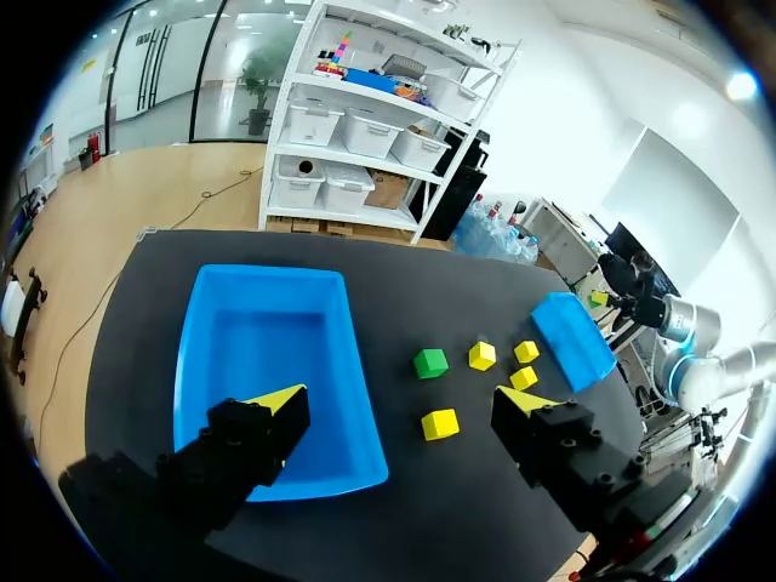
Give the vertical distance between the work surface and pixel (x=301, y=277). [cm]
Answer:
Its height is 6.5 centimeters.
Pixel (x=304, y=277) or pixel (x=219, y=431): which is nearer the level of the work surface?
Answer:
It's pixel (x=304, y=277).
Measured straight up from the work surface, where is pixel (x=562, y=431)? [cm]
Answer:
It's 22.6 centimeters up.
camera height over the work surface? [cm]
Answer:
It's 27.3 centimeters up.
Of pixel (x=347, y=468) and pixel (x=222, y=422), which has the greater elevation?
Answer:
It's pixel (x=222, y=422).
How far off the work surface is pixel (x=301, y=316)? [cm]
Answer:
Its height is 0.0 centimeters.
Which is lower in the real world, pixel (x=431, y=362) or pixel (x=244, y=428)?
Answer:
Pixel (x=431, y=362) is lower.
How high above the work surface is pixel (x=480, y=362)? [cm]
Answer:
Its height is 1.6 centimeters.
